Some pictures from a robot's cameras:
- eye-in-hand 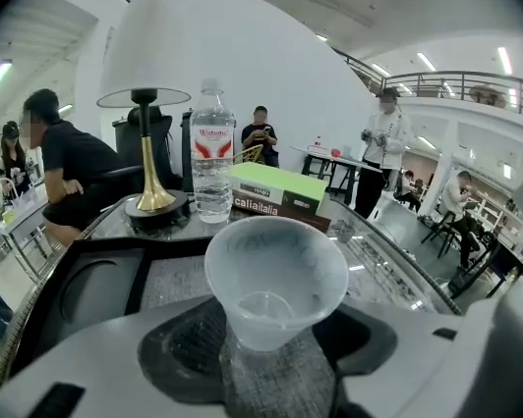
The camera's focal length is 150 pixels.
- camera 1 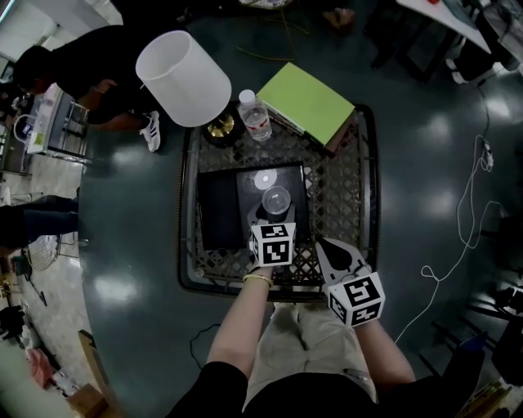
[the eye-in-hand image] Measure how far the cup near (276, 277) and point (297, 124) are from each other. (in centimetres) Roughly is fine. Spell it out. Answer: two hundred sixty-one centimetres
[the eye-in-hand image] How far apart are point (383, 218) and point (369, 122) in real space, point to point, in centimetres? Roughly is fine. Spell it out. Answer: one hundred ninety centimetres
